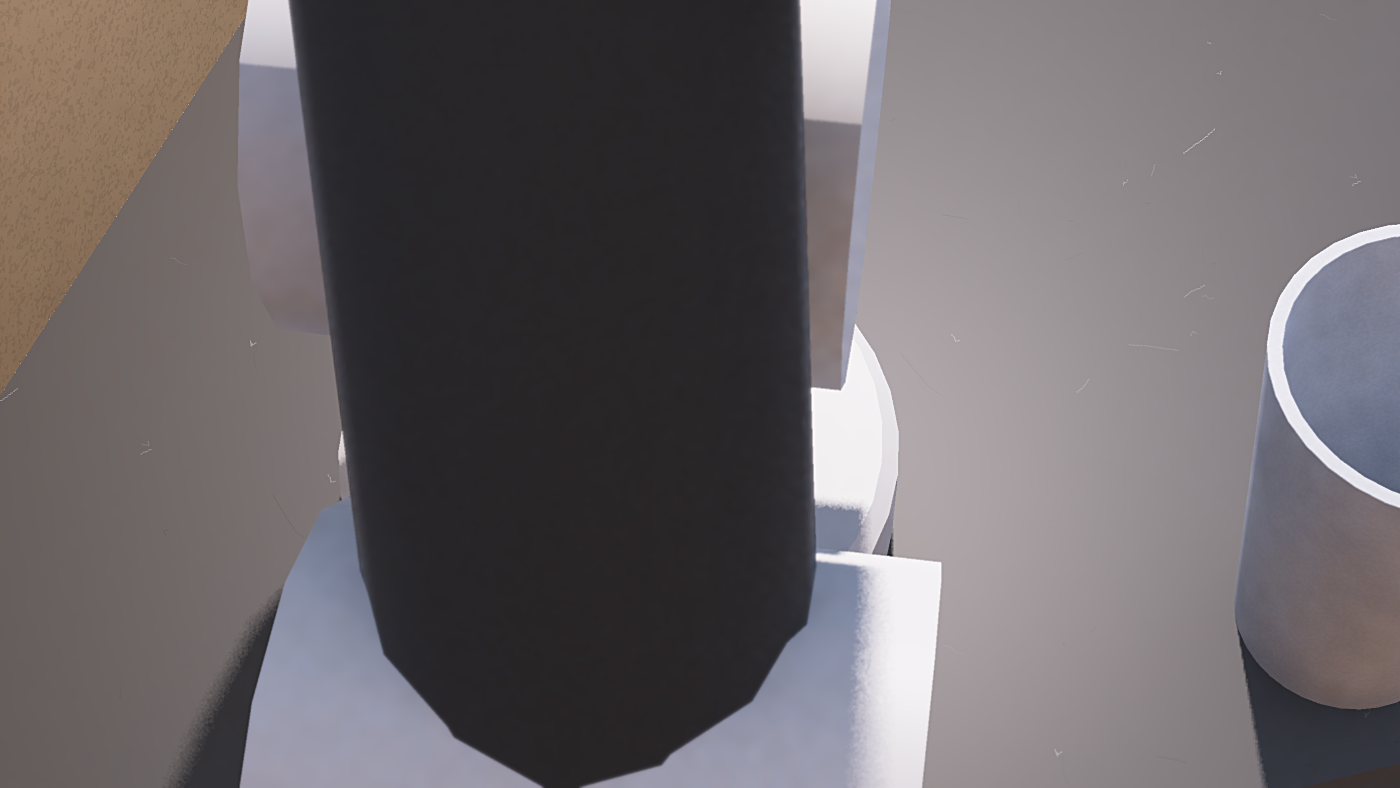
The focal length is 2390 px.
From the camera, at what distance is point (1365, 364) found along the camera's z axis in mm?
534

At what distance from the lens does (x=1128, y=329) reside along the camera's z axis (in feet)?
2.026

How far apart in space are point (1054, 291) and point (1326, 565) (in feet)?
0.471

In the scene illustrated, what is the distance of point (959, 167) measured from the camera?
648 mm

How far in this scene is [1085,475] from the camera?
1.947ft

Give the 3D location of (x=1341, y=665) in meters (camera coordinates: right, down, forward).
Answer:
(0.144, 0.061, 0.536)

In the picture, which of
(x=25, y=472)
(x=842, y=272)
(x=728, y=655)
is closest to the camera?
(x=728, y=655)

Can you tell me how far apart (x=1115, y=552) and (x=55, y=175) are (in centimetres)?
28.1

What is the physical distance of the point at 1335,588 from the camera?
0.507 m

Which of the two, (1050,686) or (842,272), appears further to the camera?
(1050,686)

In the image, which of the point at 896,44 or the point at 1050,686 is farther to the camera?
the point at 896,44

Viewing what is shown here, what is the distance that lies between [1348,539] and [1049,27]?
0.764ft

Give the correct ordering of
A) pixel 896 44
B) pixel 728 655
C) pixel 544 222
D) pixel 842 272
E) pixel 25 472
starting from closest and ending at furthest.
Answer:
1. pixel 544 222
2. pixel 728 655
3. pixel 842 272
4. pixel 25 472
5. pixel 896 44

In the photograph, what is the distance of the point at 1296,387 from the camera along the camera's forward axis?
1.730 feet

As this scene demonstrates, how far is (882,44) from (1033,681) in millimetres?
170

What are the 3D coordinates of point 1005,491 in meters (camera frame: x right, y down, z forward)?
(0.076, 0.024, 0.591)

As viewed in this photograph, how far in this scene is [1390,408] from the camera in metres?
0.546

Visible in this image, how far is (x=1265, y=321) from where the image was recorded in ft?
2.028

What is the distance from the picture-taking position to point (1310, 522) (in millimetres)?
493

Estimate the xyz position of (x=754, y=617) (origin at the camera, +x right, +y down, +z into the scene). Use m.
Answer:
(0.009, 0.036, 0.382)

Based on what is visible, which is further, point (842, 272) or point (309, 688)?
point (842, 272)

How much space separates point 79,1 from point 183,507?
0.128 meters

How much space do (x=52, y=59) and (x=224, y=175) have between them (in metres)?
0.073
